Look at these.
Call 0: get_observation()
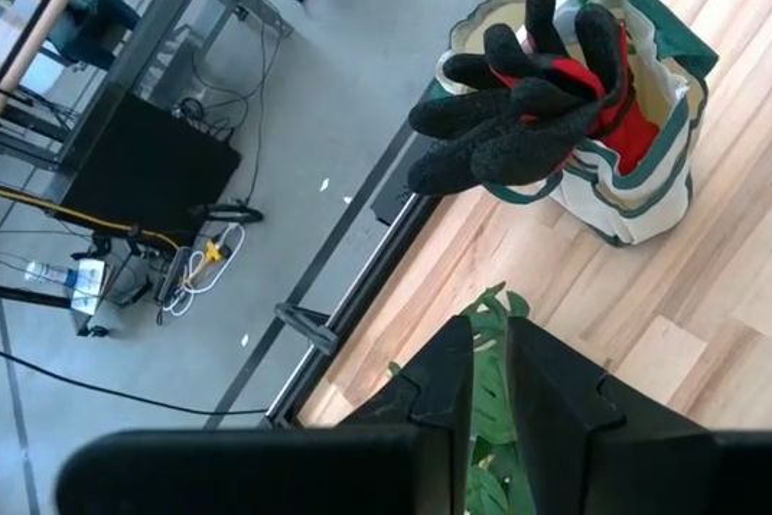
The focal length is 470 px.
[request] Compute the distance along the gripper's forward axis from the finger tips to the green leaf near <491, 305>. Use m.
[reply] Roughly 0.220m.
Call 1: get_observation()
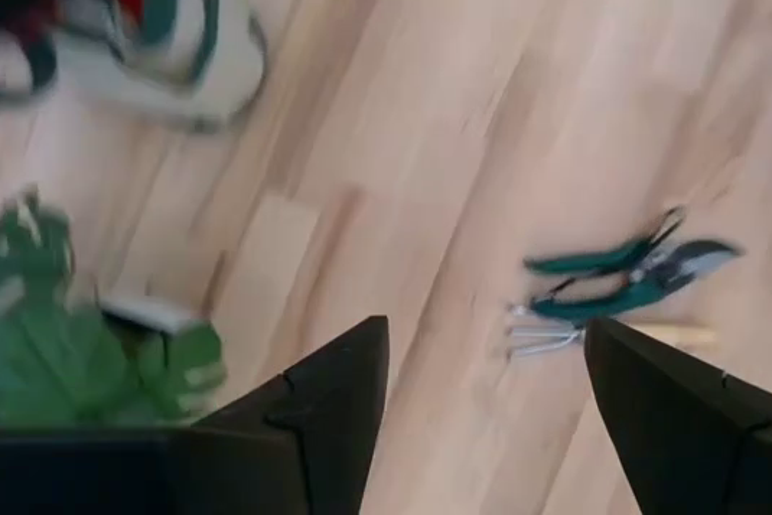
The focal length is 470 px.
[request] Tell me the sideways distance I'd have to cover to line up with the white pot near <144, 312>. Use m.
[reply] 0.188m left.
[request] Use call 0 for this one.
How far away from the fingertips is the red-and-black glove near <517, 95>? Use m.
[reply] Roughly 0.200m.
